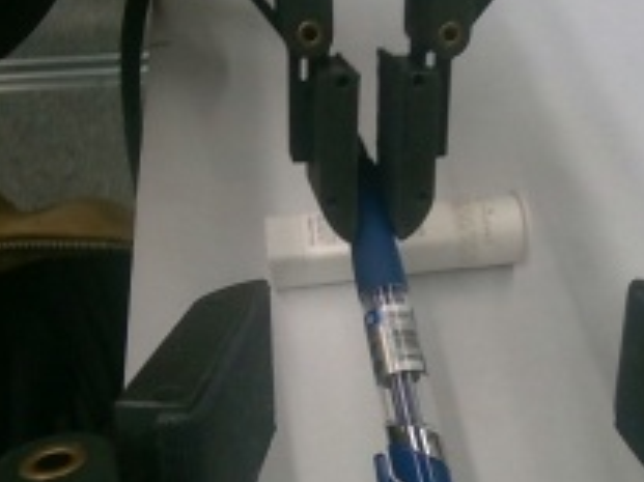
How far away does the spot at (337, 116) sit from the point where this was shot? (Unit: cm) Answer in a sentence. In this image, the depth of the spot at (337, 116) is roughly 14.8 cm.
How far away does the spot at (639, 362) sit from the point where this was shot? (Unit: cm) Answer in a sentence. In this image, the depth of the spot at (639, 362) is roughly 9.2 cm.
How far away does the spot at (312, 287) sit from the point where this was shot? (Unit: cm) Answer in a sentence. In this image, the depth of the spot at (312, 287) is roughly 23.6 cm.
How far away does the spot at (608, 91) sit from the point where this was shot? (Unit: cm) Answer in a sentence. In this image, the depth of the spot at (608, 91) is roughly 30.0 cm.
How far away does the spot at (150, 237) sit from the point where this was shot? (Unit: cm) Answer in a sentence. In this image, the depth of the spot at (150, 237) is roughly 24.9 cm.
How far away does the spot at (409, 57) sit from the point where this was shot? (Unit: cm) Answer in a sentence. In this image, the depth of the spot at (409, 57) is roughly 15.5 cm.
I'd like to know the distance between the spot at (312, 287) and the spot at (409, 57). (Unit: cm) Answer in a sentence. The straight-line distance between the spot at (312, 287) and the spot at (409, 57) is 10.2 cm.
